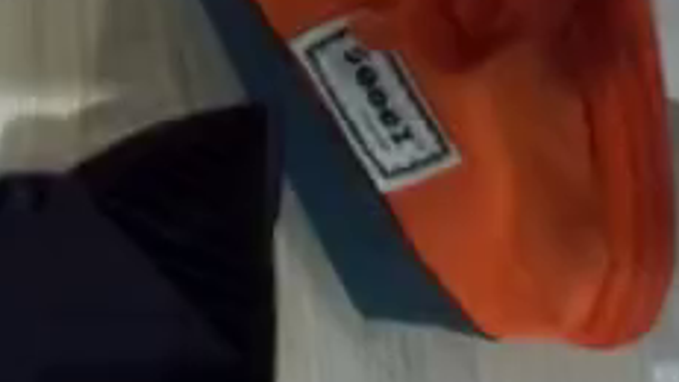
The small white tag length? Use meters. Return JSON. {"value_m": 0.035}
